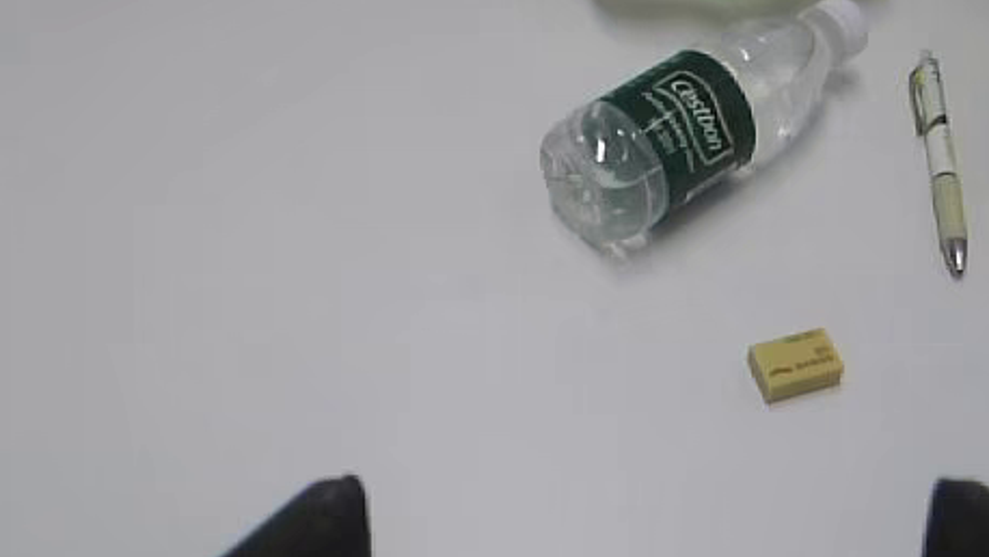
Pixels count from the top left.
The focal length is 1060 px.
Which side of the image has the yellow eraser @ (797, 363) in it, left or right?
1. left
2. right
Answer:
2.
Which way should the camera pan to push the yellow eraser further from the centre of the view, right or left?
1. left
2. right
Answer:
1.
